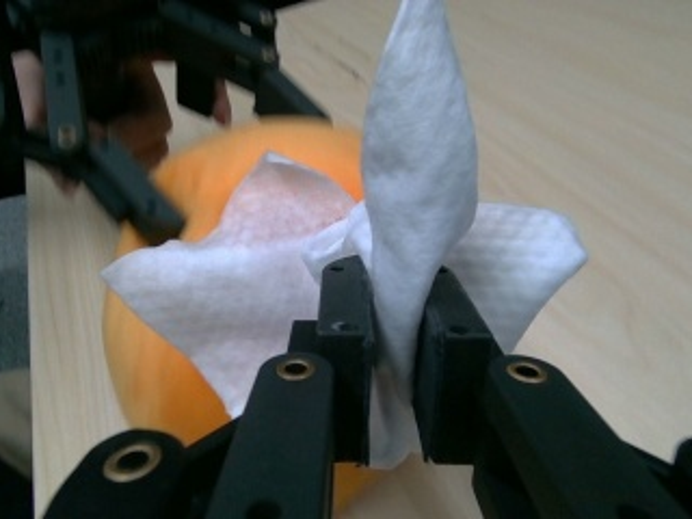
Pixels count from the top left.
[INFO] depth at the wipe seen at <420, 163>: 7.0 cm
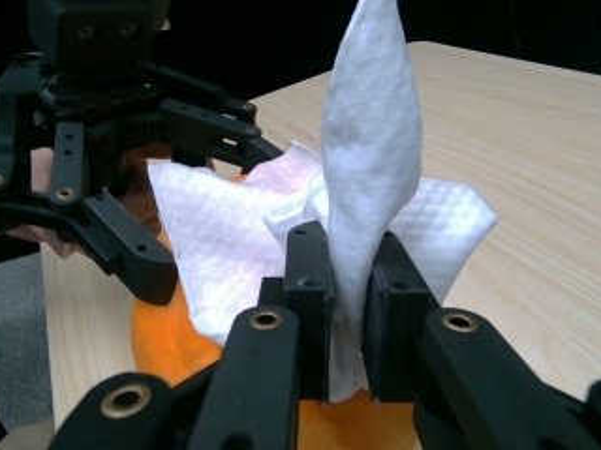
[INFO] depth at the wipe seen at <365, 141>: 7.4 cm
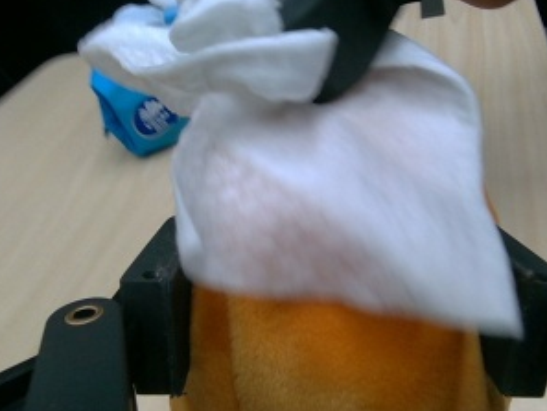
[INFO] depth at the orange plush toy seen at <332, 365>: 6.8 cm
